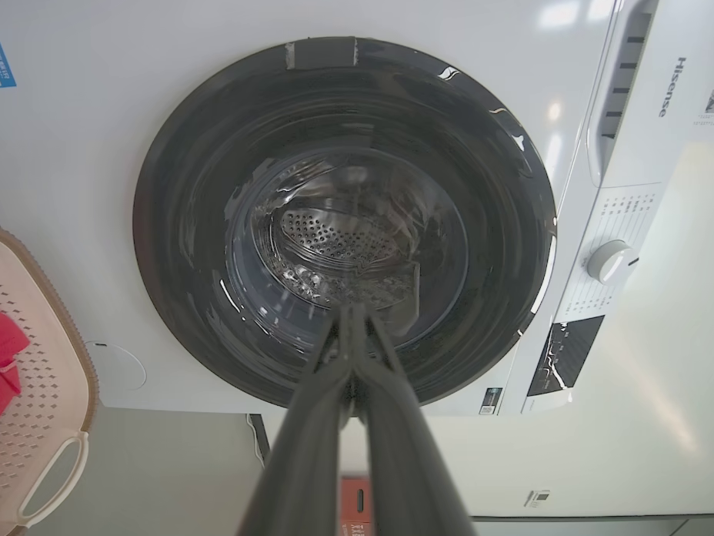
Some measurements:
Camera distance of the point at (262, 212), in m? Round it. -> That's 0.45m.
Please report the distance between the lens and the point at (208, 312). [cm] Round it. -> It's about 48cm away.
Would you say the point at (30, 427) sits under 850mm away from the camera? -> Yes.
